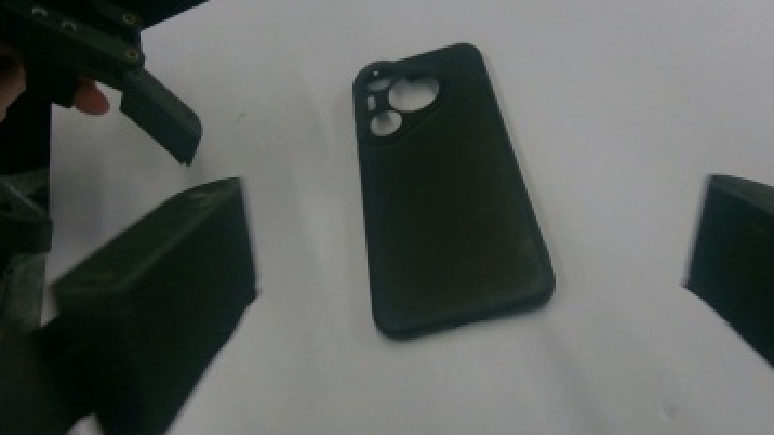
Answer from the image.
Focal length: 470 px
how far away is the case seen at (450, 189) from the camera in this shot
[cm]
~22.2 cm
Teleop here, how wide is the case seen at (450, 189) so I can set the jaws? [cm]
~7.6 cm
